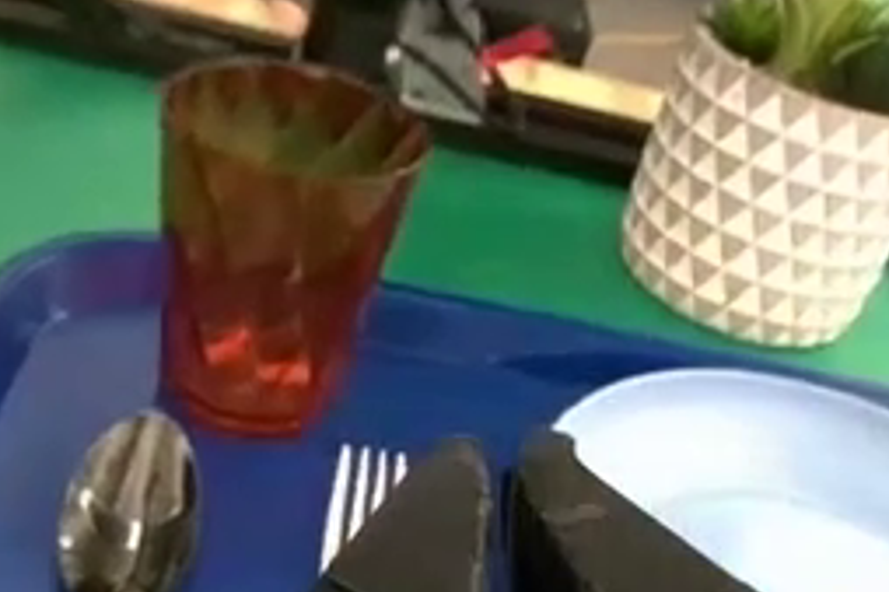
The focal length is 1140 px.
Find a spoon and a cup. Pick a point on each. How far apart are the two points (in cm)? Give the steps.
Spoon: pixel (127, 499), depth ≈ 33.0 cm
Cup: pixel (299, 204), depth ≈ 33.7 cm
Difference across the image ≈ 9.9 cm
Depth difference = 33.7 - 33.0 = 0.7 cm
Straight-line distance = √(difference across the image² + depth difference²) = √(9.9² + 0.7²) = 9.9 cm
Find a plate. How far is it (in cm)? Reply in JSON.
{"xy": [883, 534], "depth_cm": 42.9}
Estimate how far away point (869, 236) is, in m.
0.519
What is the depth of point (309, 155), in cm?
40.4
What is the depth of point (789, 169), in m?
0.500
